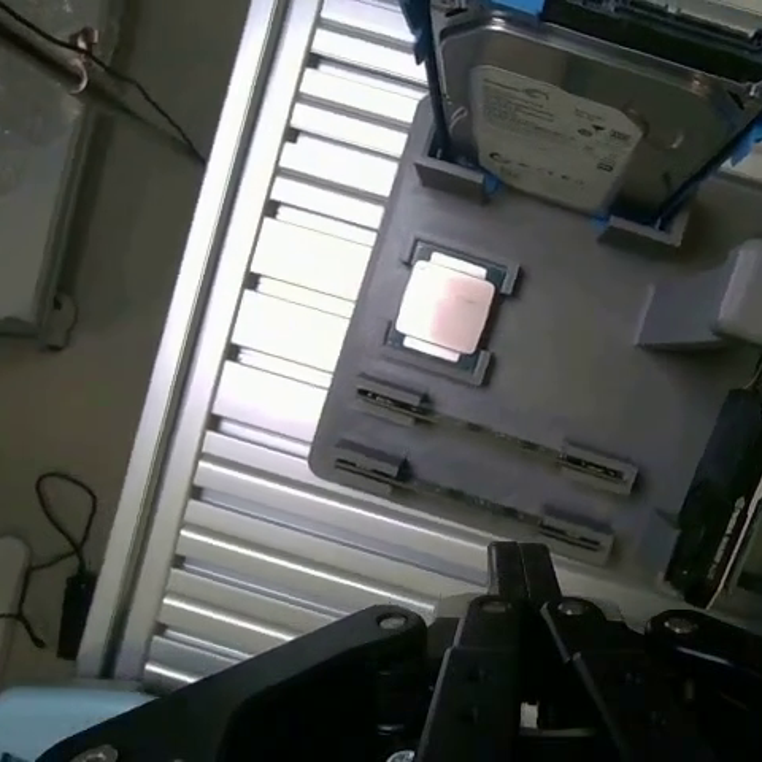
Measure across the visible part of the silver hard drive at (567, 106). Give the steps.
Real span ~ 10.4 cm
Endpoints: (440, 88), (743, 132)
Span in pixels = sqrt((743 - 440)**2 + (132 - 88)**2) = 306 px
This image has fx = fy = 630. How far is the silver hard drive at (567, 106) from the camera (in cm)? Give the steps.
Depth = focal length * real span / span in pixels = 630 * 10.4 / 306 = 21.4 cm
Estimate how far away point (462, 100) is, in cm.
22.6
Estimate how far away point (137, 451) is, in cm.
33.7
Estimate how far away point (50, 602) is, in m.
1.223
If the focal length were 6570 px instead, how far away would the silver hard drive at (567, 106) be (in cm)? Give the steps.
Depth = focal length * real span / span in pixels = 6570 * 10.4 / 306 = 223.3 cm
